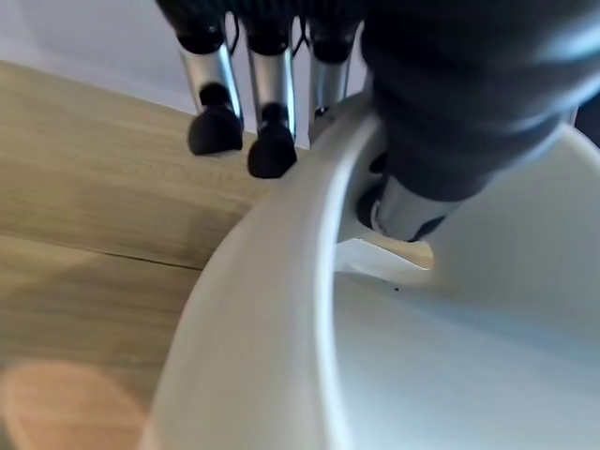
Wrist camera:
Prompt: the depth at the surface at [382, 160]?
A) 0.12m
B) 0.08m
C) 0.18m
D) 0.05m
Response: B)

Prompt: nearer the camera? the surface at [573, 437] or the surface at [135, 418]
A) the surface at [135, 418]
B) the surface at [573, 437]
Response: B)

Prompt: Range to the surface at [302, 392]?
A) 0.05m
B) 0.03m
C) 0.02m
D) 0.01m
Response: A)

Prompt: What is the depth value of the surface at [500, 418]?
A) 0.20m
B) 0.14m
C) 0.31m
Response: B)

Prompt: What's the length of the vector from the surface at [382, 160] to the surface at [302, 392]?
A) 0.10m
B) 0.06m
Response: B)

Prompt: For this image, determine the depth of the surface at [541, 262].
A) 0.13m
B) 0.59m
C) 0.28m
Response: A)

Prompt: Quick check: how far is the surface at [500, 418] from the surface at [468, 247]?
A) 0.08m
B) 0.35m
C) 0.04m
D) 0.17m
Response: A)

